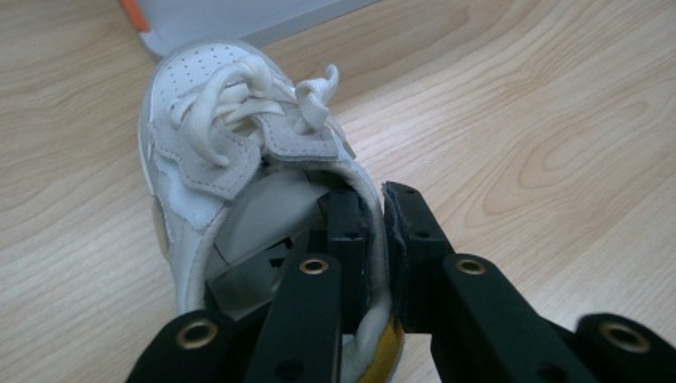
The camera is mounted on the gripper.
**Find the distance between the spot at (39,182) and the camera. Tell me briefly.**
Looks like 0.172m.

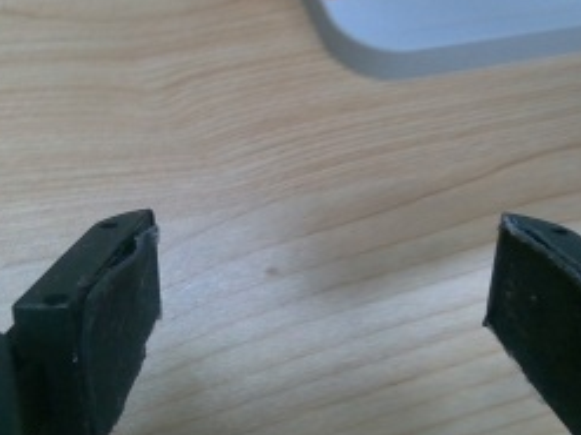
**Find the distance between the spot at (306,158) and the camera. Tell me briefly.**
Looks like 0.152m.

